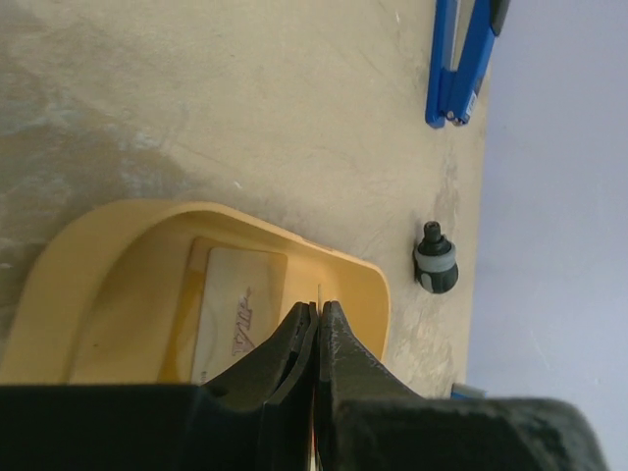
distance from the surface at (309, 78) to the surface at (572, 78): 44.4 cm
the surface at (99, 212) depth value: 13.8 cm
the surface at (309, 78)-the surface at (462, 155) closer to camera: the surface at (309, 78)
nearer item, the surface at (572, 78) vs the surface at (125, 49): the surface at (125, 49)
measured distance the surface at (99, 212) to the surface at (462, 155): 43.1 cm
